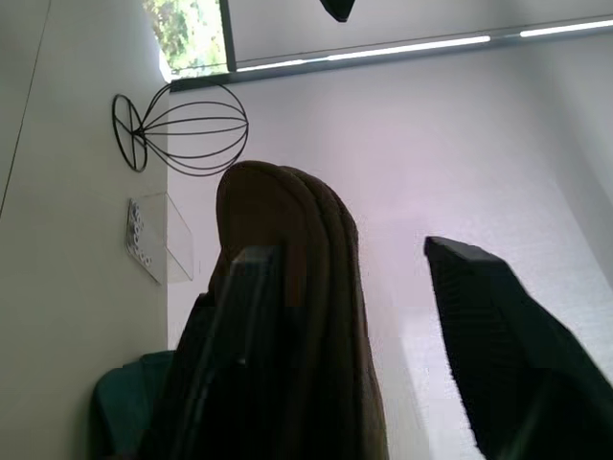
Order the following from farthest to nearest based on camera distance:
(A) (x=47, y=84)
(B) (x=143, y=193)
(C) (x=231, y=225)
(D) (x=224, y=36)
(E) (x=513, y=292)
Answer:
(D) (x=224, y=36), (B) (x=143, y=193), (A) (x=47, y=84), (C) (x=231, y=225), (E) (x=513, y=292)

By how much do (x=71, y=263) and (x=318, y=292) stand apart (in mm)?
383

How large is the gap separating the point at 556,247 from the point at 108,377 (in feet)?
3.44

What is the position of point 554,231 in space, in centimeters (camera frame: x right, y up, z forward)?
(67.2, -0.8, 100.0)

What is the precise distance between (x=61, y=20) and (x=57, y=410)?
41.9 centimetres

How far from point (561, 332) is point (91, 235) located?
470 mm

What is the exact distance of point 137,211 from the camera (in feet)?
1.86

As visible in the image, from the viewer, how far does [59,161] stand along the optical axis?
1.279ft

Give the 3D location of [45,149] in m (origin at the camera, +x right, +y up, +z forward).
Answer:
(-0.253, 0.078, 0.368)

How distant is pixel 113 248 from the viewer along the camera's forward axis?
488 mm

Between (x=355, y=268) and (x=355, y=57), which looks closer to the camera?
(x=355, y=268)

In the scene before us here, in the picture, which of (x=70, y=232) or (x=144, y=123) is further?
(x=144, y=123)

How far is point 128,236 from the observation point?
537mm

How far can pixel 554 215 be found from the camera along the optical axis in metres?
1.02

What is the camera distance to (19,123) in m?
0.33

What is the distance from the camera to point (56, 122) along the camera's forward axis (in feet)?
1.29

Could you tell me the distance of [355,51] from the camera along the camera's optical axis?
123.2 cm

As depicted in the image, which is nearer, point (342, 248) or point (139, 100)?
point (342, 248)

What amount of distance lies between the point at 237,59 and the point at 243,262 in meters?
1.26

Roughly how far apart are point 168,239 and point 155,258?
3.7cm

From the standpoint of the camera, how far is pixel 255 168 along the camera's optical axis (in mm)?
124

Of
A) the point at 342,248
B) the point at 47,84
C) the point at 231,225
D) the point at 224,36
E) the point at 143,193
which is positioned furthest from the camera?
the point at 224,36

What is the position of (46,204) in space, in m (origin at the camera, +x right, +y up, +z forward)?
(-0.243, 0.023, 0.355)
